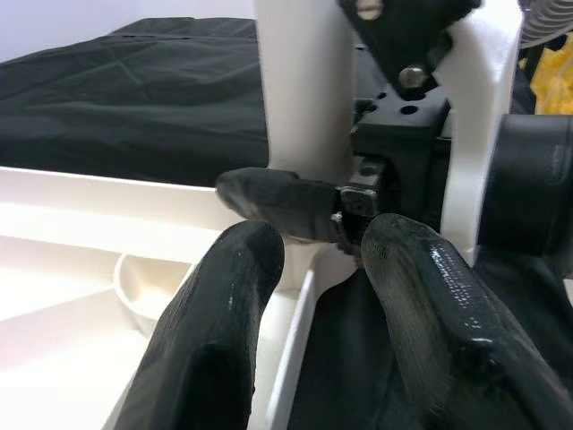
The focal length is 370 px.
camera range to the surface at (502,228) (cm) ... 10
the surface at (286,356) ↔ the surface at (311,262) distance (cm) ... 4
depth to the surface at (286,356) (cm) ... 12
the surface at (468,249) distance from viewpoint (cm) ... 10
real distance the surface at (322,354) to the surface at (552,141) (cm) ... 13
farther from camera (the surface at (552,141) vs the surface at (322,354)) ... surface at (322,354)
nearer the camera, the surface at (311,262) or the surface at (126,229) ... surface at (311,262)
